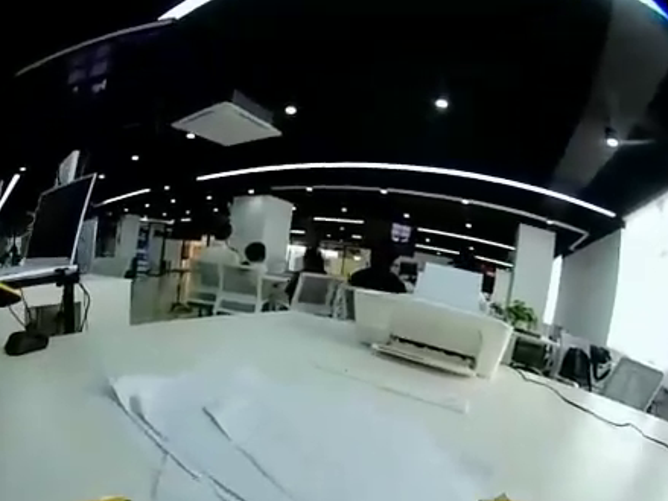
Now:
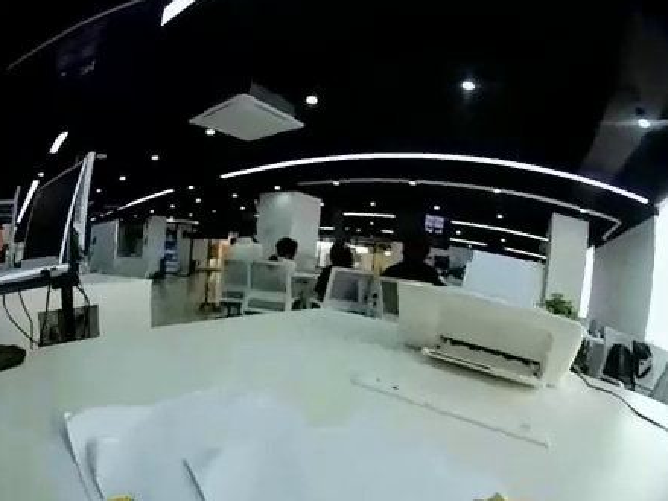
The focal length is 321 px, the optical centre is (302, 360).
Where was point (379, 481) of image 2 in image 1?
[331, 422]
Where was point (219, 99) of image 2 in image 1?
[203, 106]
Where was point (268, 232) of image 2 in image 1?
[239, 234]
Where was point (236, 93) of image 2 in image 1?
[219, 101]
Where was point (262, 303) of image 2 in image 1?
[233, 305]
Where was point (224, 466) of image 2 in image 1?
[229, 411]
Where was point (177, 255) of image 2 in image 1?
[148, 254]
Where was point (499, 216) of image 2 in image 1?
[468, 226]
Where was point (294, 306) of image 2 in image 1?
[264, 308]
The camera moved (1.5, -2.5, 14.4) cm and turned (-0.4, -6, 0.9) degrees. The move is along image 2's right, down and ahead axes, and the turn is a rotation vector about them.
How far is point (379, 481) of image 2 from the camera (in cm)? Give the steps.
In image 1: (331, 422)
Lens distortion: too large to triangulate
Depth ≈ 24.1 cm
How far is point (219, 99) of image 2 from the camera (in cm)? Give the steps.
In image 1: (203, 106)
Lens distortion: too large to triangulate
Depth ≈ 228.8 cm
